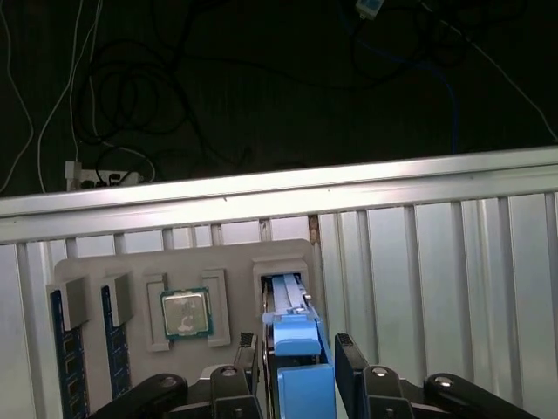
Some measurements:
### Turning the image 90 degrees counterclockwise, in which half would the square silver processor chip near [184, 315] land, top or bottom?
Bottom.

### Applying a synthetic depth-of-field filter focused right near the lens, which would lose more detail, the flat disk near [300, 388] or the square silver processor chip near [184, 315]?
The square silver processor chip.

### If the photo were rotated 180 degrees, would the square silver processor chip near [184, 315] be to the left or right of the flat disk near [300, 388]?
Right.

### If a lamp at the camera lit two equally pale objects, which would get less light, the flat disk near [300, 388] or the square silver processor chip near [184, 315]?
The square silver processor chip.

